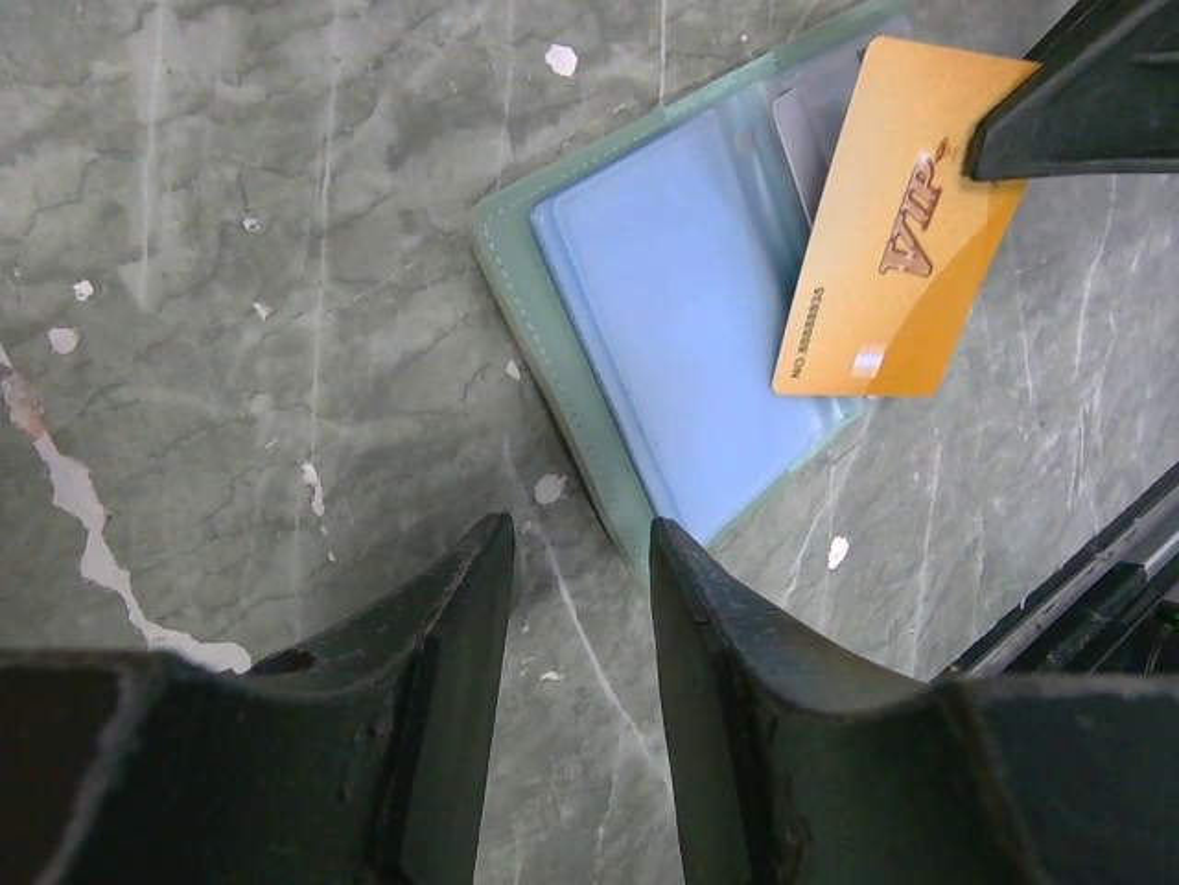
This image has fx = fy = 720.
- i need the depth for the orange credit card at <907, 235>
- The camera is 179 mm from the orange credit card at <907, 235>.
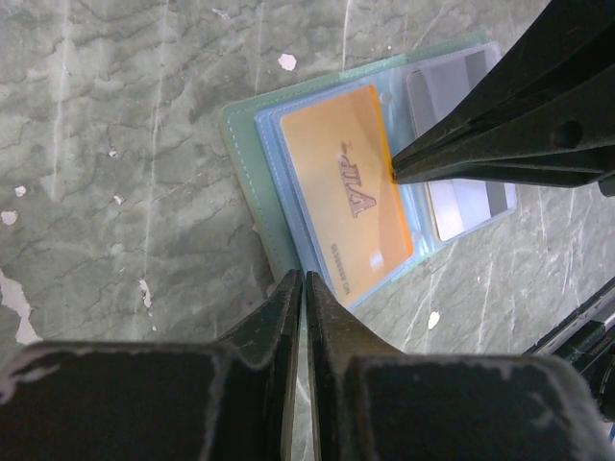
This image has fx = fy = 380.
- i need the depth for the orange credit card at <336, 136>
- The camera is 157 mm from the orange credit card at <336, 136>.
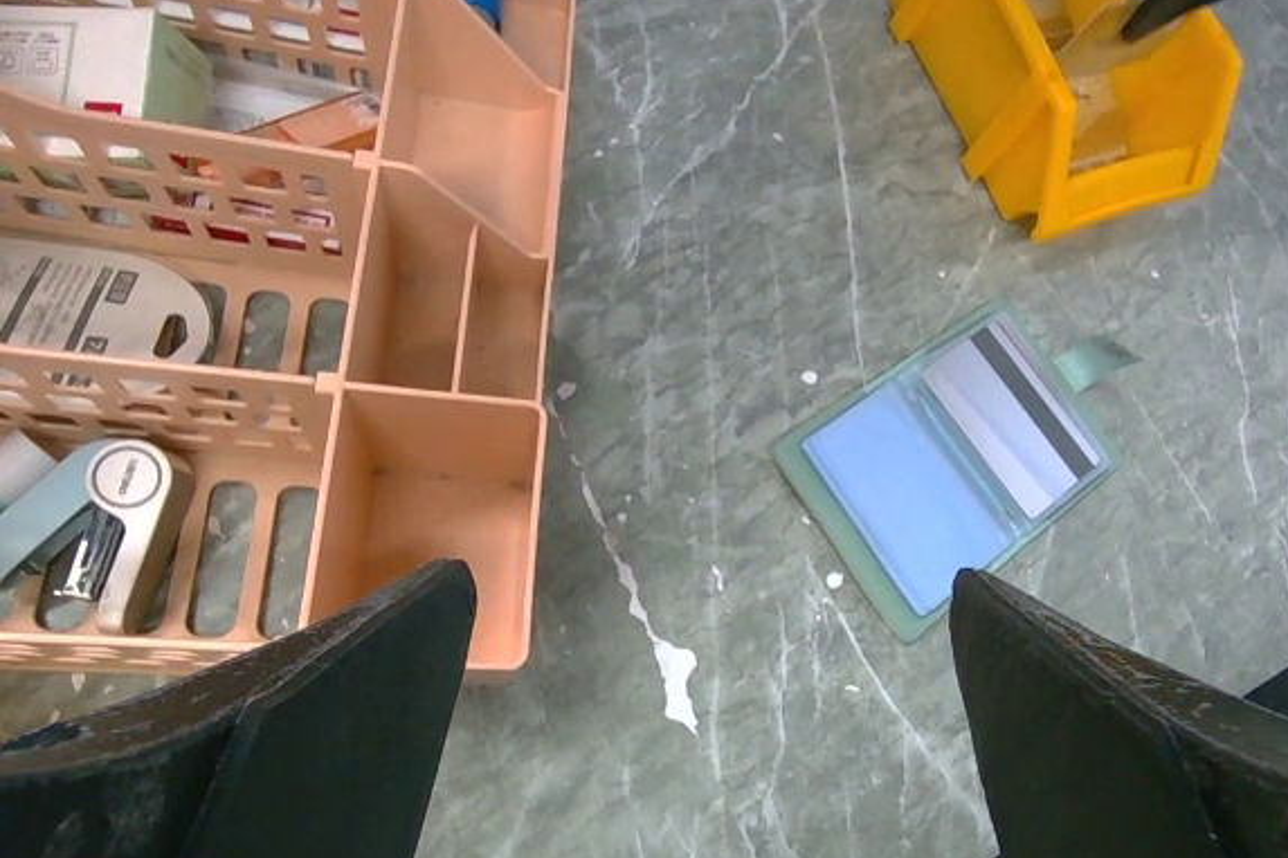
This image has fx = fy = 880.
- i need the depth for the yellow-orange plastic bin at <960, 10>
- The camera is 437 mm from the yellow-orange plastic bin at <960, 10>.
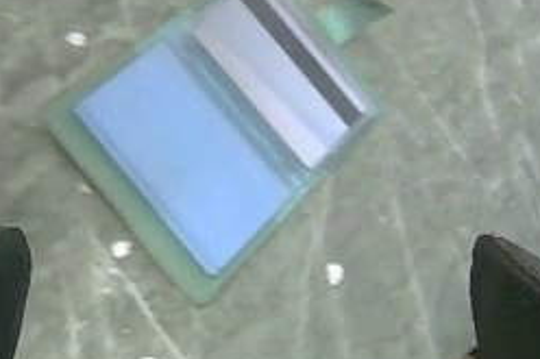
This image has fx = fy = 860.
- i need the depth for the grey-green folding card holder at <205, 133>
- The camera is 382 mm from the grey-green folding card holder at <205, 133>.
